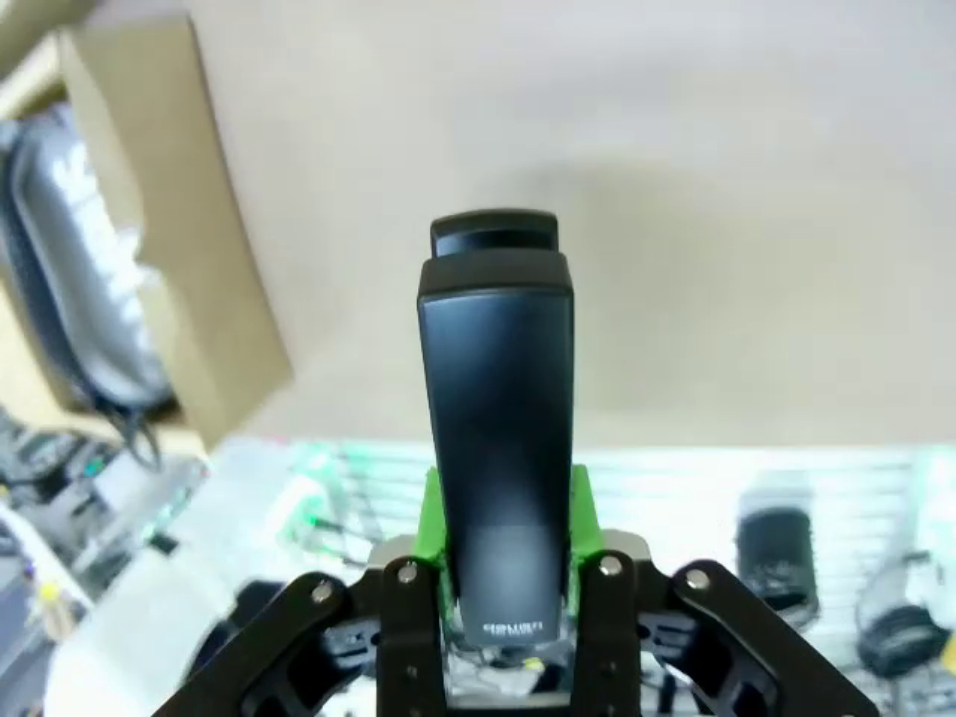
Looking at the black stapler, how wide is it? approximately 2.8 cm
